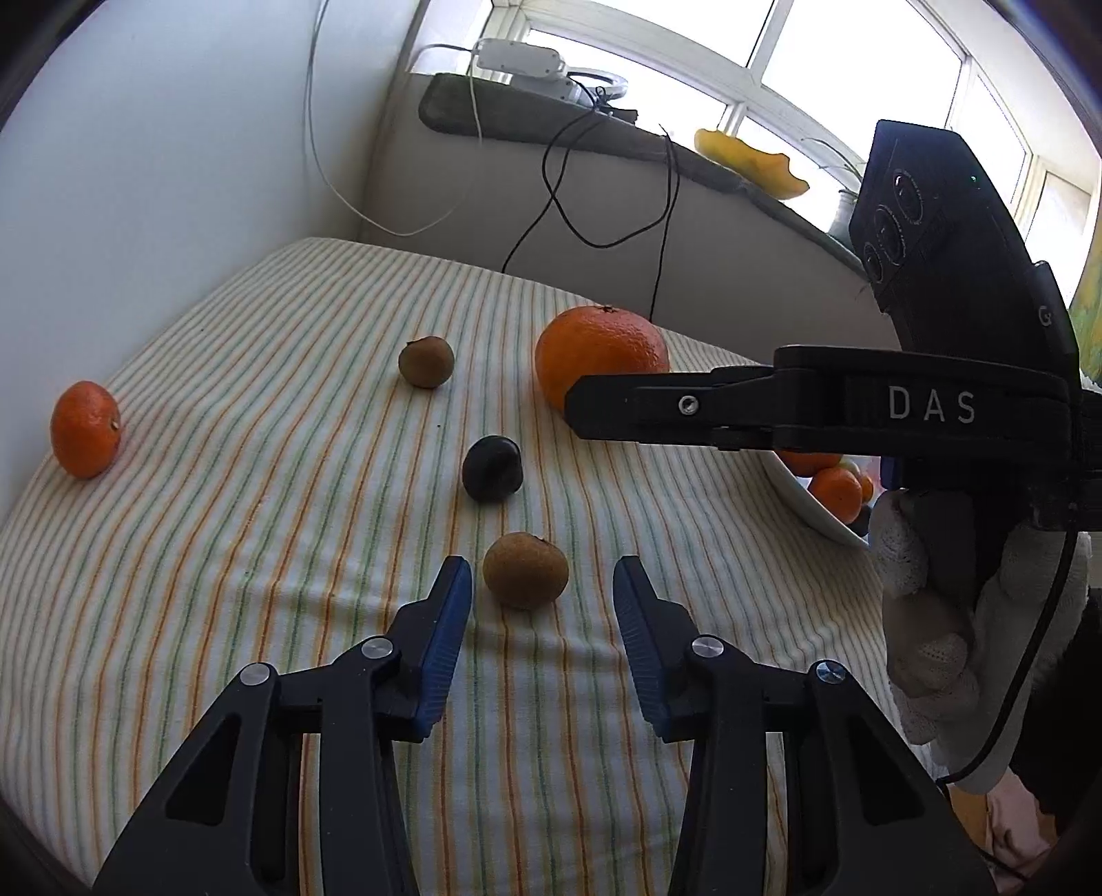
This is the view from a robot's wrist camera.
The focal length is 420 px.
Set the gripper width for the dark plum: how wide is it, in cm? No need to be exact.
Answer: about 2 cm
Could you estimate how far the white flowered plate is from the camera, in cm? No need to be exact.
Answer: about 20 cm
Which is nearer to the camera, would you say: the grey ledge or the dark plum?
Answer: the dark plum
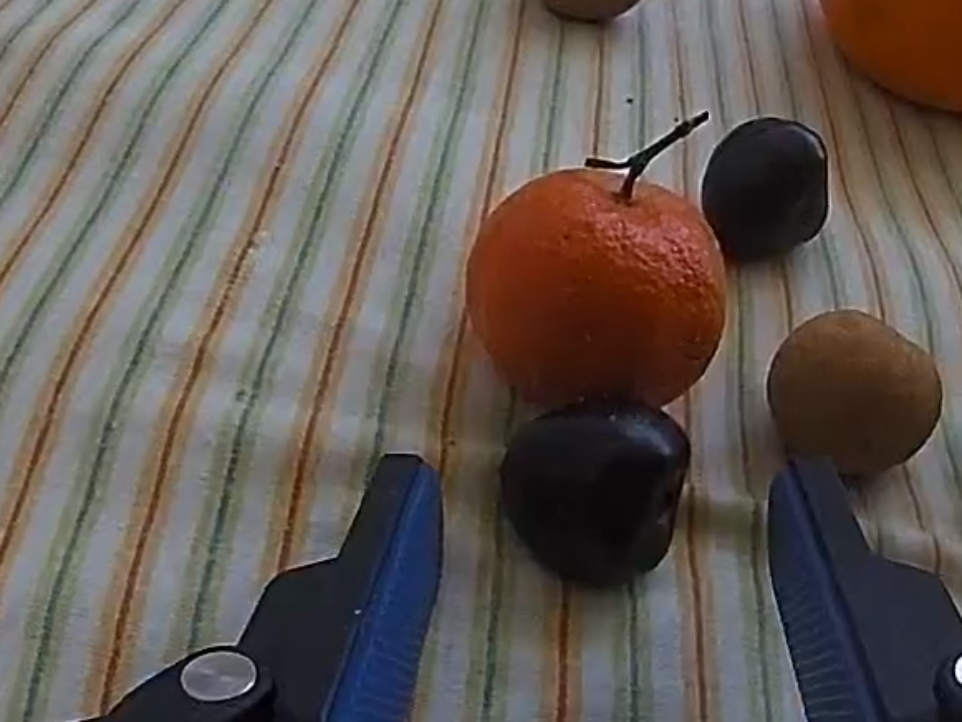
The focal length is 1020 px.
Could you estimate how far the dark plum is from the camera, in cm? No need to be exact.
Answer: about 12 cm
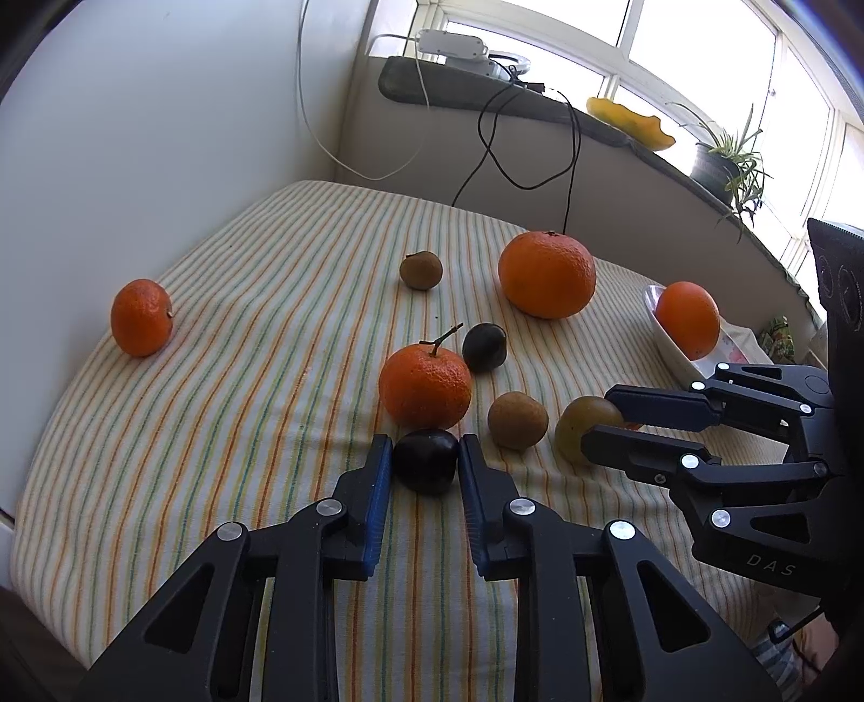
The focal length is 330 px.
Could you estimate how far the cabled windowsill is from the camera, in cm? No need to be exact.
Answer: about 40 cm
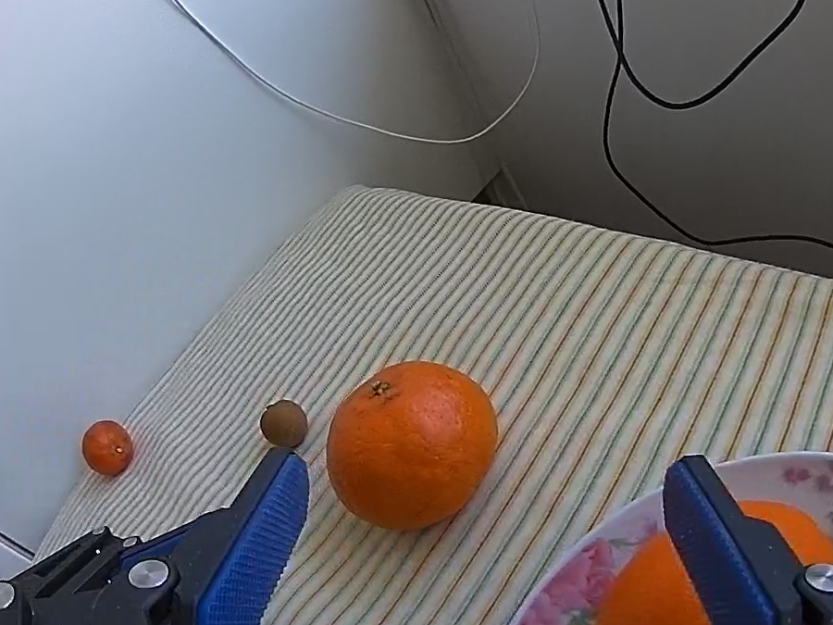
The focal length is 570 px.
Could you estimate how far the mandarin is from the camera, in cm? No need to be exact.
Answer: about 32 cm
